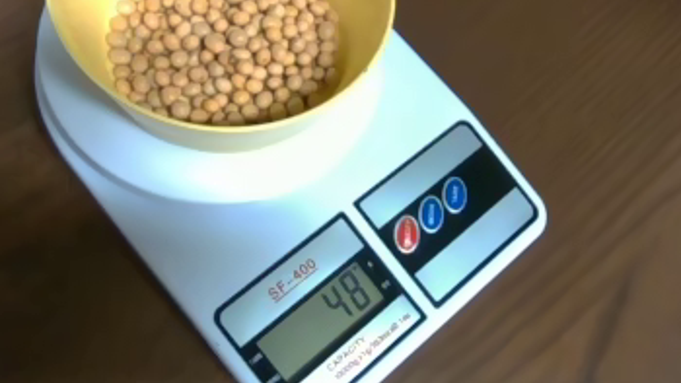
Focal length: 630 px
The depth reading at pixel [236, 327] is 23.8 centimeters.
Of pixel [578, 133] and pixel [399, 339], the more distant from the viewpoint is pixel [578, 133].
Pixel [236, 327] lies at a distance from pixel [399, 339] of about 6.6 centimeters.
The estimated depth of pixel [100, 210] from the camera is 26.8 centimeters.
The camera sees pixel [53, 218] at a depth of 26.3 centimeters.
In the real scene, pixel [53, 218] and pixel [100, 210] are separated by 1.9 centimeters, point to point.
